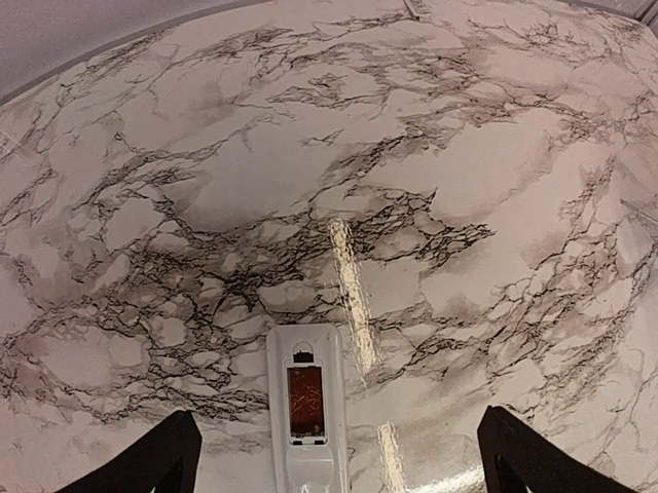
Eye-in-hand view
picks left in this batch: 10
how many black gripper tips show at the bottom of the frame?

Two, one on each side.

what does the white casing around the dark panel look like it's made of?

It looks like plastic.

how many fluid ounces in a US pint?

16 fluid ounces

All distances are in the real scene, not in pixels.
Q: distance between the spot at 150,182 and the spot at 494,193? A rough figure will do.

11 in

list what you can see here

A veined marble-look surface, a slim white object with a dark reddish-brown panel, and two black gripper tips.

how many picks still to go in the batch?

10 picks

